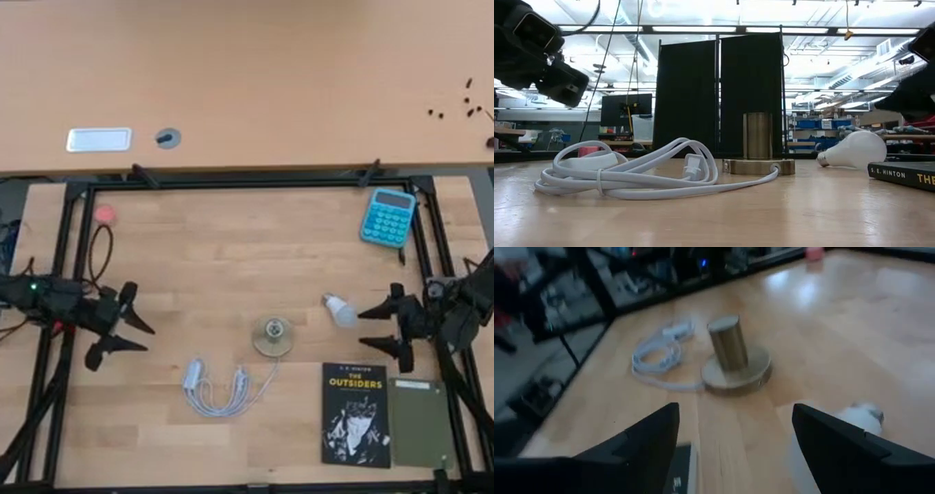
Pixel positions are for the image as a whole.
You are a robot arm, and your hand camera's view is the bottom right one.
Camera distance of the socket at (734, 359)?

~0.278 meters

